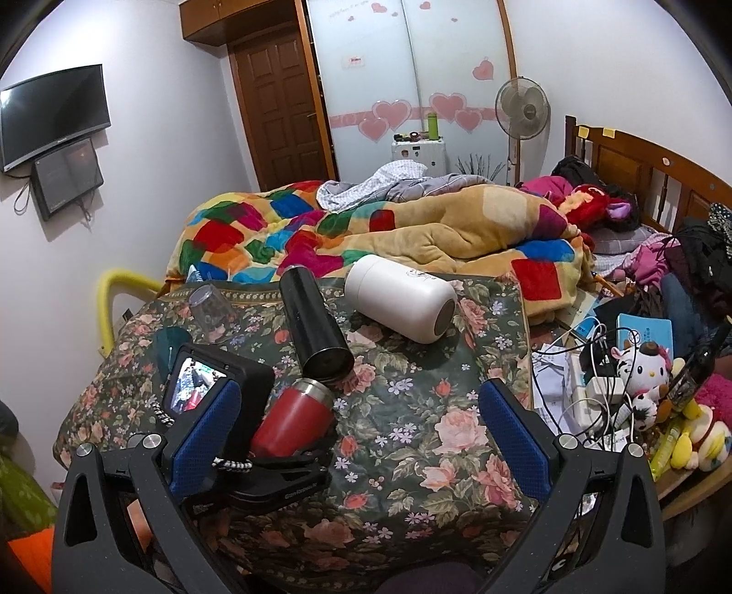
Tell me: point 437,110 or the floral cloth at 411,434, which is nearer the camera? the floral cloth at 411,434
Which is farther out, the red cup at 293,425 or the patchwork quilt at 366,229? the patchwork quilt
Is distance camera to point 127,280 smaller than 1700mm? yes
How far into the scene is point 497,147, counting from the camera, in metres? 1.754m
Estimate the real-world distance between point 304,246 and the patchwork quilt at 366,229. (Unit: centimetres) 19.8cm
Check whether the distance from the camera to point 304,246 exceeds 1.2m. no
